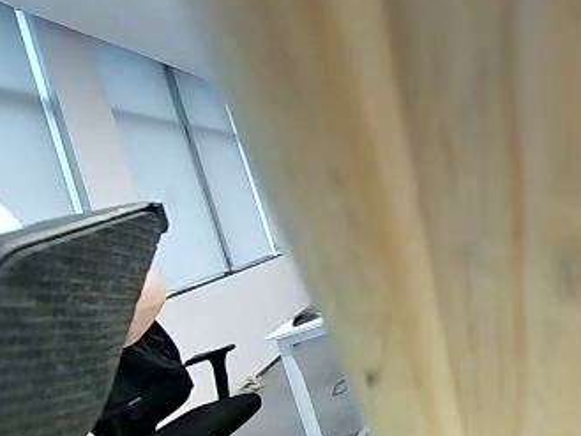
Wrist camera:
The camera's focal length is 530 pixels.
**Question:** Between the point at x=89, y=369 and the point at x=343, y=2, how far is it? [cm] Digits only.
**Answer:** 6.1

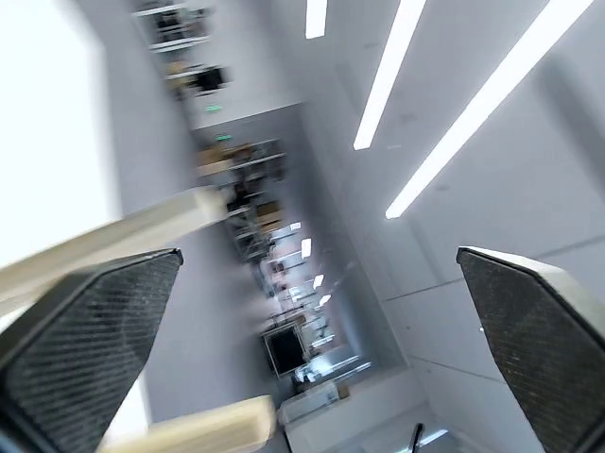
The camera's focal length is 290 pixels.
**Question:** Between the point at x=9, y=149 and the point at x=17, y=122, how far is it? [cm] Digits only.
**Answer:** 5.3

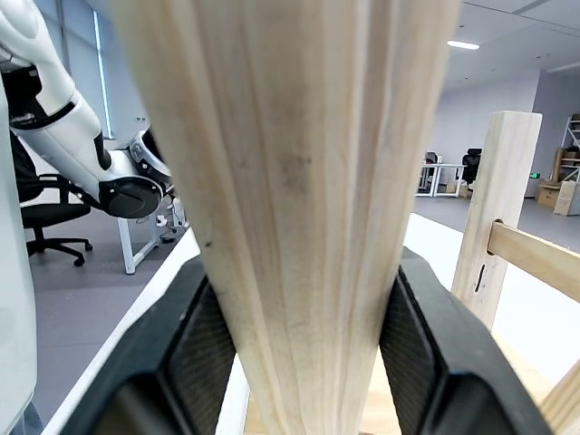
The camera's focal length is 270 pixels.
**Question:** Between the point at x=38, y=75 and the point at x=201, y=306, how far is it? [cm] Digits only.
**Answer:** 32.2

